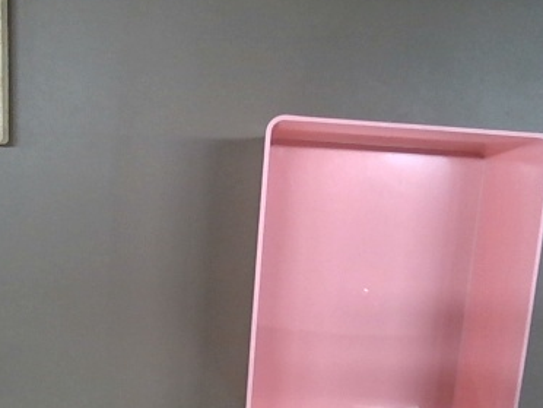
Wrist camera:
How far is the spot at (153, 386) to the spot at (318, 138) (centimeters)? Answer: 30.2
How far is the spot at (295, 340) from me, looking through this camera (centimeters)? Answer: 58.1
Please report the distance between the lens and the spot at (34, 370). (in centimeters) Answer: 55.3
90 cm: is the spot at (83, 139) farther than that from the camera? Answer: Nope.
